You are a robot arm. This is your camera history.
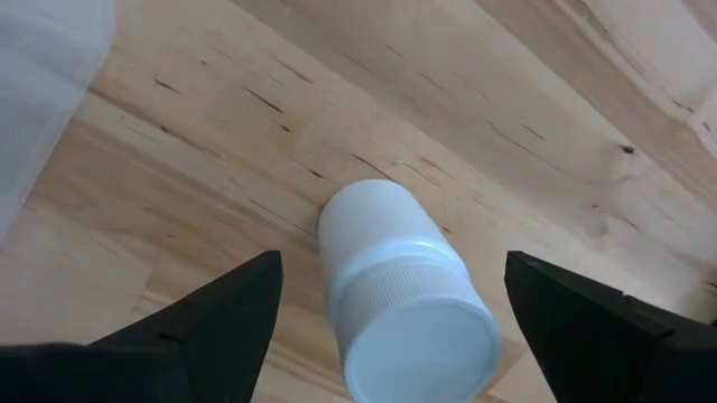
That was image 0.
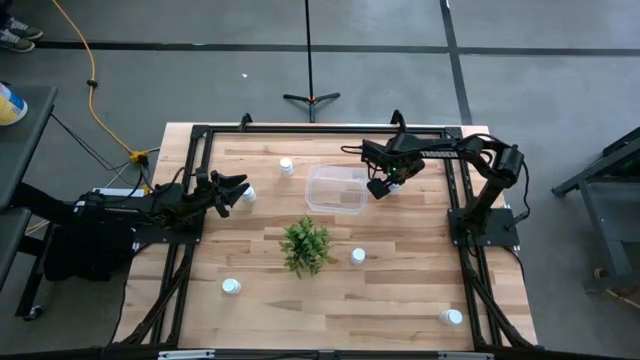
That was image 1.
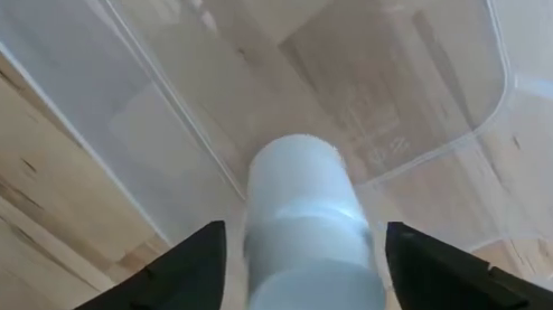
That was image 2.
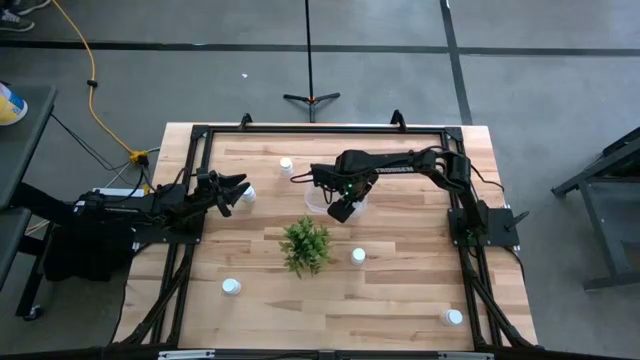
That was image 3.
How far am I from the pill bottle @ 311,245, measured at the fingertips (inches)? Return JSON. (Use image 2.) {"answer_in": 0.8}
